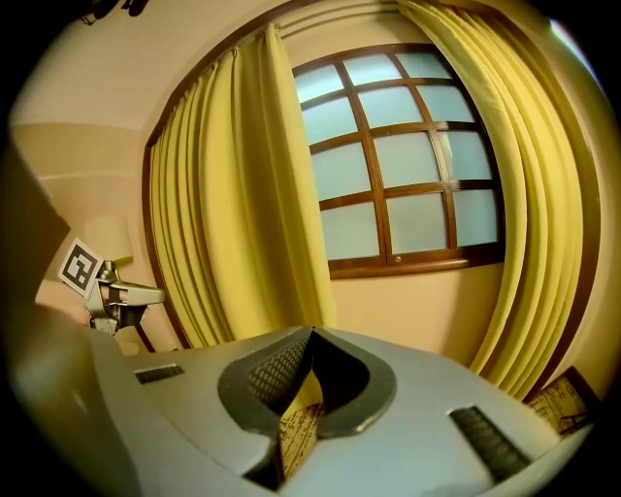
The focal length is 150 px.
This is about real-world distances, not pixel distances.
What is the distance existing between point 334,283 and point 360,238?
231mm

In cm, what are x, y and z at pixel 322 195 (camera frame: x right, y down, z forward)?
(4.5, -23.1, 61.6)

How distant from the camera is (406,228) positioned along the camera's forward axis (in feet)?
1.698

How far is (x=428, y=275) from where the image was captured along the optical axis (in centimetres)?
49.5

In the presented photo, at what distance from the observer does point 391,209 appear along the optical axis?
1.723 ft

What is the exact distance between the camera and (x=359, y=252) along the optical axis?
597 mm

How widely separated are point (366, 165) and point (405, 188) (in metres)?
0.180

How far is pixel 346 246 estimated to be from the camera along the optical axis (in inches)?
24.09

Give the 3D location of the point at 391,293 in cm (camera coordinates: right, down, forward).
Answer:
(33.1, 18.9, 55.6)

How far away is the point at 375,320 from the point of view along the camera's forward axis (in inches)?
23.36

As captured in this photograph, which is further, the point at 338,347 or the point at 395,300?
the point at 395,300

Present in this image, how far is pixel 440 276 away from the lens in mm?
476

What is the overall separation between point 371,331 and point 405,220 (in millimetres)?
512

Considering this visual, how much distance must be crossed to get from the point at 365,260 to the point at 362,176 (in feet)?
1.146

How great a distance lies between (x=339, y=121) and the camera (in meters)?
0.526

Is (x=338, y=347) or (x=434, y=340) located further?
(x=434, y=340)
